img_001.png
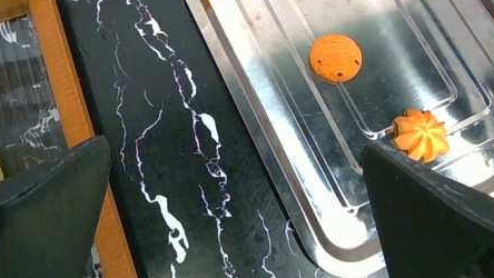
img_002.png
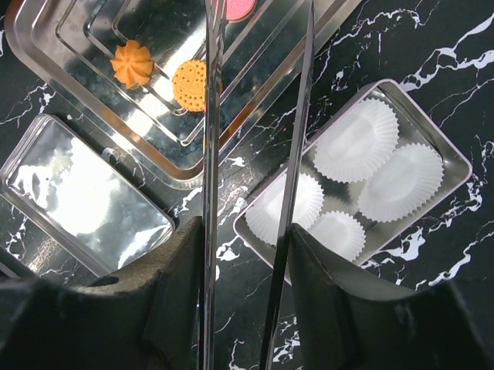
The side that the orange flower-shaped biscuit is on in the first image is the right.
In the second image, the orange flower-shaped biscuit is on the left.
